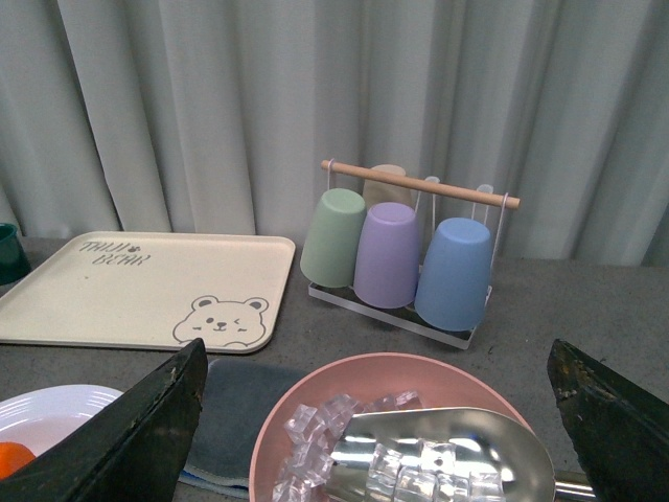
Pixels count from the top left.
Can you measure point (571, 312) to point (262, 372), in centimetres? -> 42.4 cm
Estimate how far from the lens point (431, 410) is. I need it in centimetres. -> 31.2 cm
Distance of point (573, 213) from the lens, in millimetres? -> 660 mm
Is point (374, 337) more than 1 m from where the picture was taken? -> no
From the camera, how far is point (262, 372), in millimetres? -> 445 mm
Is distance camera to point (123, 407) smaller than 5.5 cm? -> no
